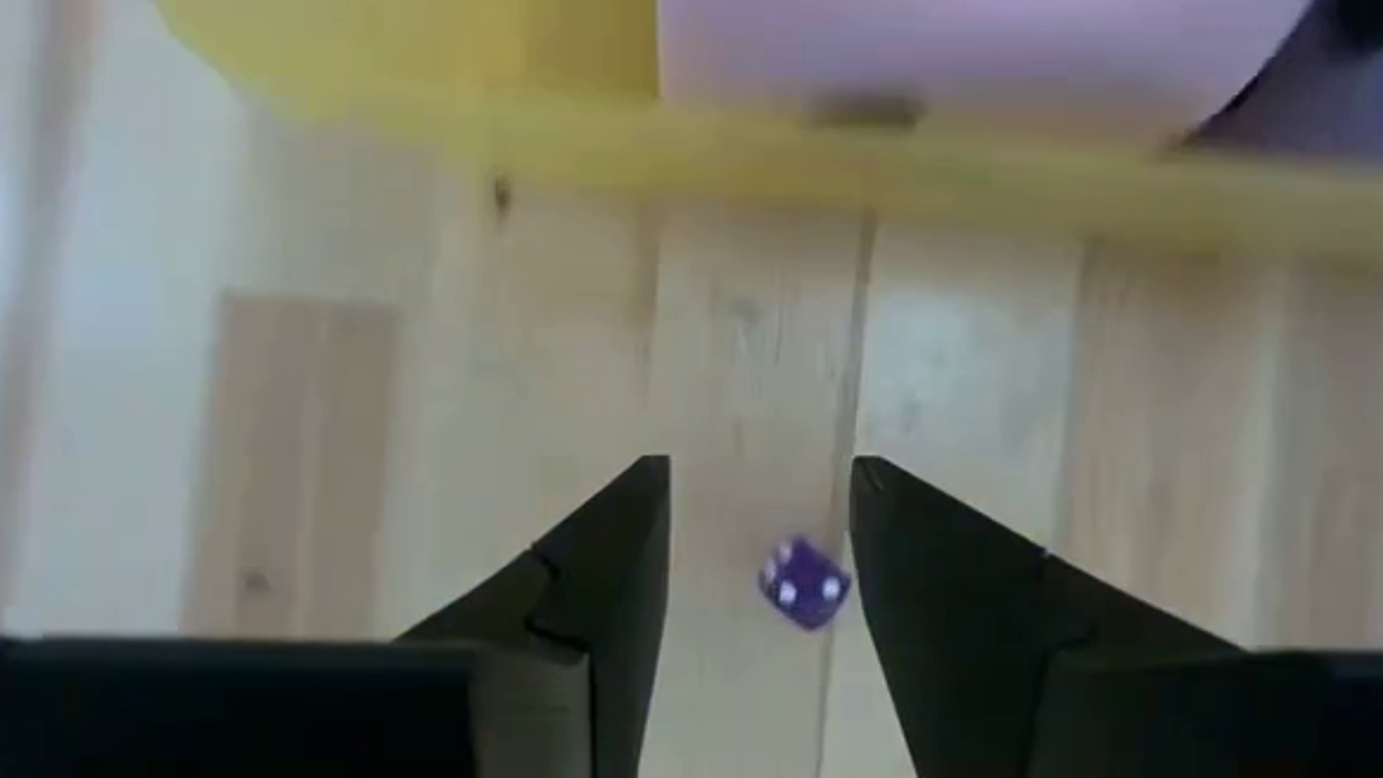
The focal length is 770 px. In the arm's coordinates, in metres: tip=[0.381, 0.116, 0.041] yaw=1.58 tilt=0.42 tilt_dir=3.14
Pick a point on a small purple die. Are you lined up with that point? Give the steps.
Small purple die: at (807, 584)
Going straight down, the gripper lands at: (739, 460)
Gap right in the image ≈ 0.013 m
Gap up in the image ≈ -0.022 m
Image right, in the arm's axes = (cos(yaw), sin(yaw)) = (cos(1.58), sin(1.58)) = (-0.009, 1.000)
Image up, in the arm's axes = (-sin(yaw), cos(yaw)) = (-1.000, -0.009)
Move = gap right × image right + gap up × image up = 0.013 × (-0.009, 1.000) + (-0.022) × (-1.000, -0.009) = (0.022, 0.013) m
Target = tip + move = (0.381, 0.116) + (0.022, 0.013) = (0.403, 0.129) m
Length of the move = √(0.022² + 0.013²) = 0.026 m
Lined up (within 0.02 m)? 0.026 ≥ 0.02, so no
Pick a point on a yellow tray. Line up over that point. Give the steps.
Yellow tray: at (463, 32)
Going straight down, the gripper lands at: (739, 460)
Gap right in the image ≈ -0.058 m
Gap up in the image ≈ 0.089 m
Image right, in the arm's axes = (cos(yaw), sin(yaw)) = (cos(1.58), sin(1.58)) = (-0.009, 1.000)
Image up, in the arm's axes = (-sin(yaw), cos(yaw)) = (-1.000, -0.009)
Move = gap right × image right + gap up × image up = -0.058 × (-0.009, 1.000) + 0.089 × (-1.000, -0.009) = (-0.088, -0.059) m
Target = tip + move = (0.381, 0.116) + (-0.088, -0.059) = (0.293, 0.057) m
Length of the move = √((-0.088)² + (-0.059)²) = 0.106 m
Already lined up (within 0.02 m)? 0.106 ≥ 0.02, so no
